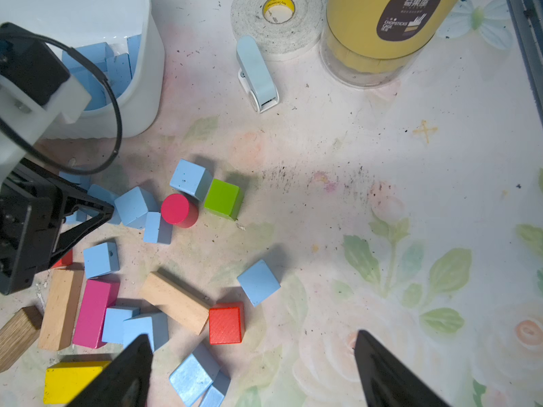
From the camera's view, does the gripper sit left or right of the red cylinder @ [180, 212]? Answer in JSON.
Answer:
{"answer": "right"}
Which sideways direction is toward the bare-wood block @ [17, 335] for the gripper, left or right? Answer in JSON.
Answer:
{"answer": "left"}
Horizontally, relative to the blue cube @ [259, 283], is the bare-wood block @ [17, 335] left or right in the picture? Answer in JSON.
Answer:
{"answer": "left"}
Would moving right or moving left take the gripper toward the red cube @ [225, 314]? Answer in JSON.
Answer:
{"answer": "left"}
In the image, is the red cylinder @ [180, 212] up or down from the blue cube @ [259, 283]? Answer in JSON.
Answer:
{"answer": "up"}
